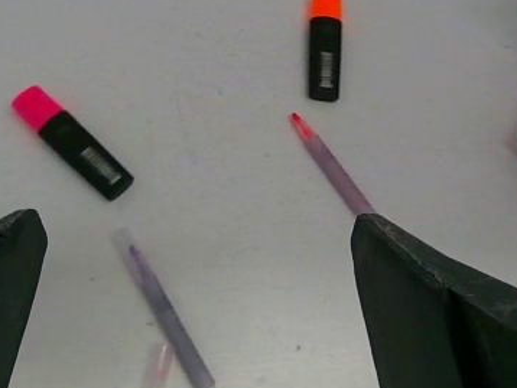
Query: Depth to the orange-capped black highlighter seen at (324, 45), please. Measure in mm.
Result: Approx. 453 millimeters
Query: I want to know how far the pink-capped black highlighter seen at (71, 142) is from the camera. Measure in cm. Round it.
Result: Approx. 40 centimeters
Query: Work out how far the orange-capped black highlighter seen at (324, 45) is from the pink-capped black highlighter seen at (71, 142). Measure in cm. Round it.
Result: Approx. 21 centimeters
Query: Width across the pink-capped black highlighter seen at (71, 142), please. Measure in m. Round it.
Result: Approx. 0.03 meters
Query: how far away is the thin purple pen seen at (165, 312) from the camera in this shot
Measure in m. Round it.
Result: Approx. 0.36 meters
